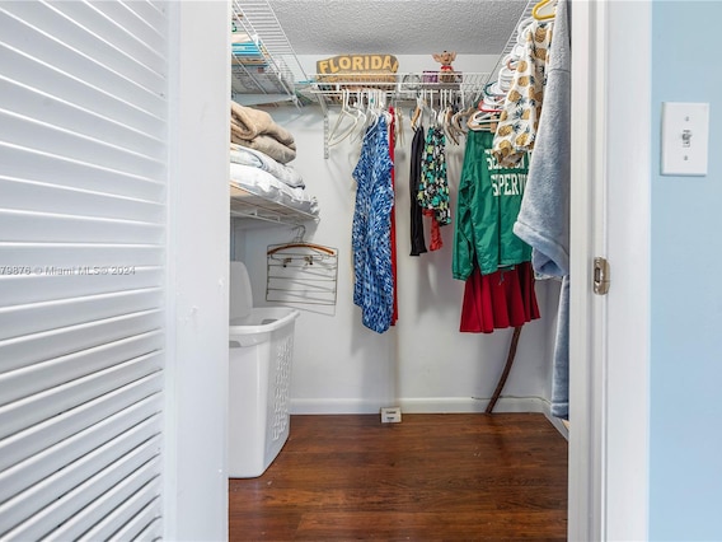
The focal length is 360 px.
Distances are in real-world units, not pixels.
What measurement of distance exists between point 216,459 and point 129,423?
195mm

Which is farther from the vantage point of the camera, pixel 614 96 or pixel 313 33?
pixel 313 33

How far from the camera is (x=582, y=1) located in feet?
1.90

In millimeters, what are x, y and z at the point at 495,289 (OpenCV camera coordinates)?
(669, 92, 1754)

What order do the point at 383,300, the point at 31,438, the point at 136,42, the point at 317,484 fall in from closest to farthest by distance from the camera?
the point at 31,438 → the point at 136,42 → the point at 317,484 → the point at 383,300

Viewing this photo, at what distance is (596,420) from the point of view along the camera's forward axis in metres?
0.55

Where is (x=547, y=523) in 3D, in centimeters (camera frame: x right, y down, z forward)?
(60, 82, 113)

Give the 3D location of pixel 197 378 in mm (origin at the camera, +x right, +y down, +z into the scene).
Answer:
(-257, 170, 585)

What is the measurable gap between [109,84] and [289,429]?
65.2 inches

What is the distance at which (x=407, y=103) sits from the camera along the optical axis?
200 cm

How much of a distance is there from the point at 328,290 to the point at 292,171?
719 mm

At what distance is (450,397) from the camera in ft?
6.63

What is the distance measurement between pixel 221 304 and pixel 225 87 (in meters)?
0.37

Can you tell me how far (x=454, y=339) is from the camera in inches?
79.7

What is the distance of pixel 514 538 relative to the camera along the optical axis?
1085 millimetres

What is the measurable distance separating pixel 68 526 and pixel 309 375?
1.69m

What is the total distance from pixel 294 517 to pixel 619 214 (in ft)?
4.26

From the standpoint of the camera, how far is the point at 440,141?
177 cm

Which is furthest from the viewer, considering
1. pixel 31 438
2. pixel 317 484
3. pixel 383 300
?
pixel 383 300

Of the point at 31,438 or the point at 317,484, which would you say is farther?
the point at 317,484

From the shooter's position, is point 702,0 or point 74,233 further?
point 702,0

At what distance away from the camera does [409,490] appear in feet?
4.35

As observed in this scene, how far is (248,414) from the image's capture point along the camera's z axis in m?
1.44
